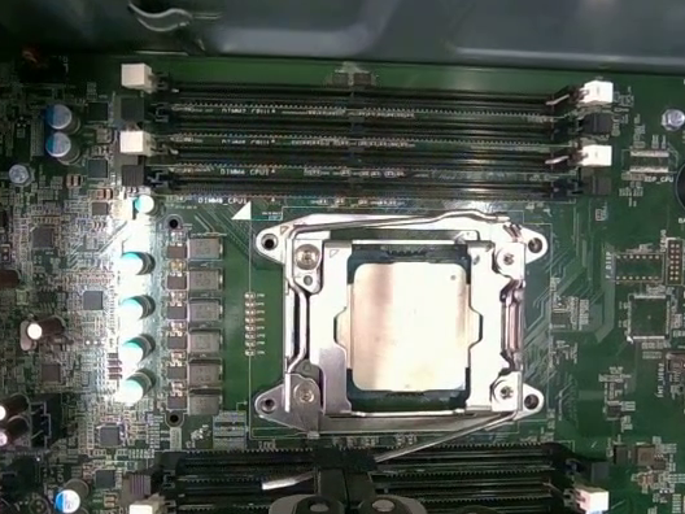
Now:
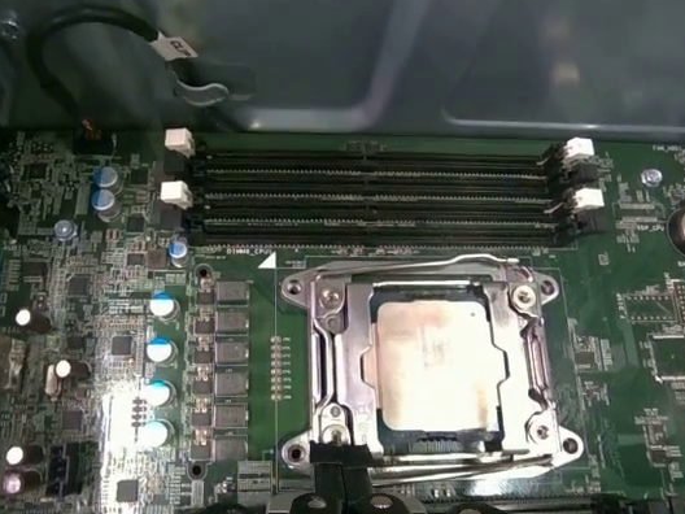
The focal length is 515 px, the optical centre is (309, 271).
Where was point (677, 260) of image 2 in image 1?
[679, 216]
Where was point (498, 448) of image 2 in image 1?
[462, 405]
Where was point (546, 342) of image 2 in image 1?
[525, 303]
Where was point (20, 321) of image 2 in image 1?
out of view
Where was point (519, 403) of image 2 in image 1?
[488, 365]
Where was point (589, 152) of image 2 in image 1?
[607, 99]
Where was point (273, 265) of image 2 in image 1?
[247, 216]
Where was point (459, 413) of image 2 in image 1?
[428, 374]
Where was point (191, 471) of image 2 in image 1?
[169, 420]
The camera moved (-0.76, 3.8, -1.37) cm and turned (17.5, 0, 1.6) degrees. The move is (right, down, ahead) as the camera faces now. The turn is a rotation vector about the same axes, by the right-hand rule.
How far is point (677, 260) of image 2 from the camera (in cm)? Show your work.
Match in image 1: (679, 216)
Lens distortion: small
With the camera's turn undone = (679, 216) rotated by (-17.5, 0, -1.6) degrees = (684, 364)
Shift in y = 364 − 260 = 104 px
Pixels from centre = 364 − 271 = 93 px
Depth = (focal length × move down − pixels from centre × move ahead) ÷ shift = (515 × 3.8 − 93 × (-1.37)) ÷ 104 = (1957 − (-127.41)) ÷ 104 = 2084.41 ÷ 104 = 20.0 cm
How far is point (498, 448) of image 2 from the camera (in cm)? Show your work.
Match in image 1: (462, 405)
Lens distortion: small
With the camera's turn undone = (462, 405) rotated by (-17.5, 0, -1.6) degrees = (490, 589)
Shift in y = 589 − 448 = 141 px
Pixels from centre = 589 − 271 = 318 px
Depth = (focal length × move down − pixels from centre × move ahead) ÷ shift = (515 × 3.8 − 318 × (-1.37)) ÷ 141 = (1957 − (-435.66)) ÷ 141 = 2392.66 ÷ 141 = 17.0 cm
